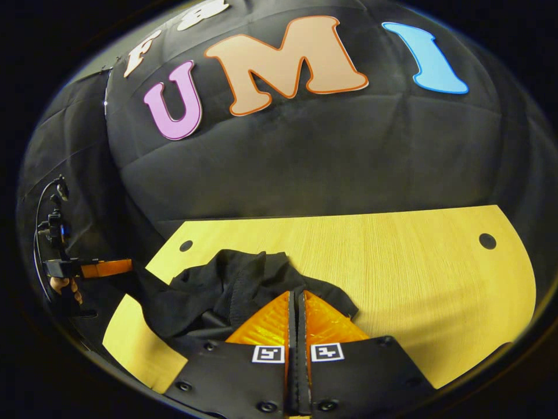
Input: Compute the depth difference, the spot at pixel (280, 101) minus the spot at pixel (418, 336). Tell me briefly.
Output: 241 millimeters behind.
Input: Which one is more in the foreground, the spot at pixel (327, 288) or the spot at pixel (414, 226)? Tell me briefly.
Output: That's the spot at pixel (327, 288).
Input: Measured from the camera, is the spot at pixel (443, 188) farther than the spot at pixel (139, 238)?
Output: no
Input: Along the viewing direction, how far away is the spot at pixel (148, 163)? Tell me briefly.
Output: I'd say 665 millimeters.
